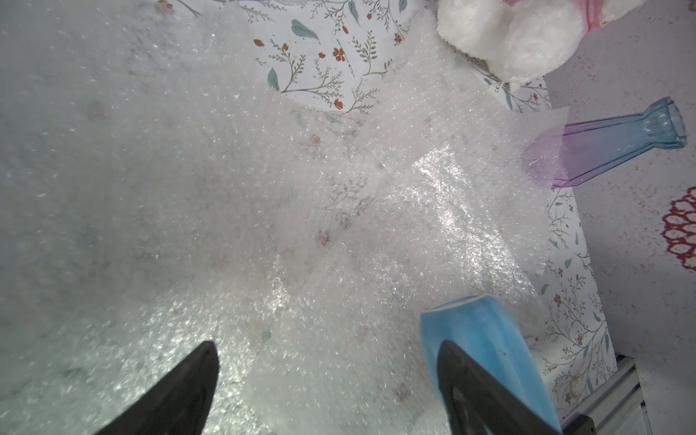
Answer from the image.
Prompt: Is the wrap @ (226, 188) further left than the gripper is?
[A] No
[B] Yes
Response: [B] Yes

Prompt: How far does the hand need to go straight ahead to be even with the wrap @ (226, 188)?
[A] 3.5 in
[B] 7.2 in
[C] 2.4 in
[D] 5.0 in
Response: [D] 5.0 in

